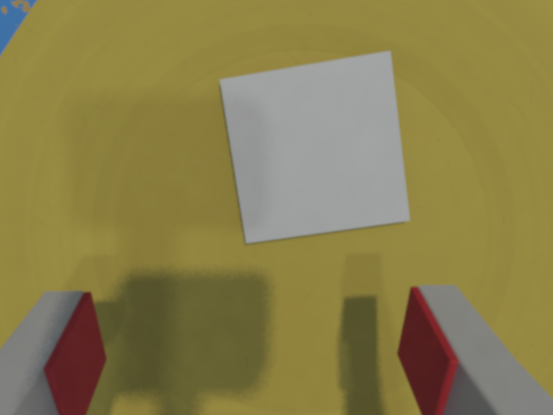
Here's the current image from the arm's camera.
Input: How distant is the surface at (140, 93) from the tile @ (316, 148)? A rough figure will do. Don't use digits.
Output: sixty-five millimetres
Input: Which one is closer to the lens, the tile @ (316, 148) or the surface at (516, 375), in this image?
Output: the surface at (516, 375)
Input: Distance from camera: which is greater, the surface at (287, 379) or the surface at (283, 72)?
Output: the surface at (287, 379)
